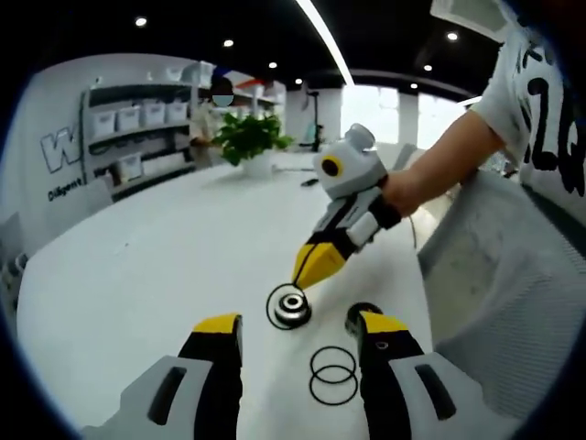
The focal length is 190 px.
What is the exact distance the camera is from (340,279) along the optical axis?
264 millimetres

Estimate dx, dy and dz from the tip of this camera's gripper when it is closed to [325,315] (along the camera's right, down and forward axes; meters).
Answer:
(0.029, 0.046, 0.091)

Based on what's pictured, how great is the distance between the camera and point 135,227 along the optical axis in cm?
41.0

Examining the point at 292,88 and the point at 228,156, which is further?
the point at 292,88

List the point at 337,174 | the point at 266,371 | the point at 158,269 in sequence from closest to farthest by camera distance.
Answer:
the point at 266,371, the point at 337,174, the point at 158,269

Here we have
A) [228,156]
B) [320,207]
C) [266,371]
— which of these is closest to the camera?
[266,371]

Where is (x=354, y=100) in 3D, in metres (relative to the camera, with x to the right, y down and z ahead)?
(1.506, -3.263, 4.178)

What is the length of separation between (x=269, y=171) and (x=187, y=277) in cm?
69.5

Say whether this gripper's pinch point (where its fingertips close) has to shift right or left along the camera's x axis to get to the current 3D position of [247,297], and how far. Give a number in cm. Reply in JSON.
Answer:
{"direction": "left", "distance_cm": 6.7}

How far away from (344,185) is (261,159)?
668 mm

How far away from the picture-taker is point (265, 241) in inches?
14.11

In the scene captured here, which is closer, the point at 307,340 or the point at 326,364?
the point at 326,364

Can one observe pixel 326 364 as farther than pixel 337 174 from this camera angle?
No

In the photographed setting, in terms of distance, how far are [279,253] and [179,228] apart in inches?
10.70

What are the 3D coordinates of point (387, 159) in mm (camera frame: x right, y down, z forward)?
(2101, -1534, 3989)

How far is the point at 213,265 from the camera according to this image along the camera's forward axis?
28.9cm

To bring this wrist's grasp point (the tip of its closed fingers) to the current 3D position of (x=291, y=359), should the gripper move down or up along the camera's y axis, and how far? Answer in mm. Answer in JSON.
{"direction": "down", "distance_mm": 71}

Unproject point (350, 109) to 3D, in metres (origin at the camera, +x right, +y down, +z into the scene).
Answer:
(1.391, -3.033, 4.330)

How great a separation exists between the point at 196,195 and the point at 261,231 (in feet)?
1.344

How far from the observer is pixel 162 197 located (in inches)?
25.97

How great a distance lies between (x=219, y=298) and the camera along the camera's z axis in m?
0.227

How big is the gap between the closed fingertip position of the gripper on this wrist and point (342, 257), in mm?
80

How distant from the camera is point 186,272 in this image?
268mm

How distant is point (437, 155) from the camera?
0.219 metres

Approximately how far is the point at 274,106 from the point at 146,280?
178.31 inches

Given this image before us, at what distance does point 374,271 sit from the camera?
10.77 inches

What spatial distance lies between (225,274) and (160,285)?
0.110m
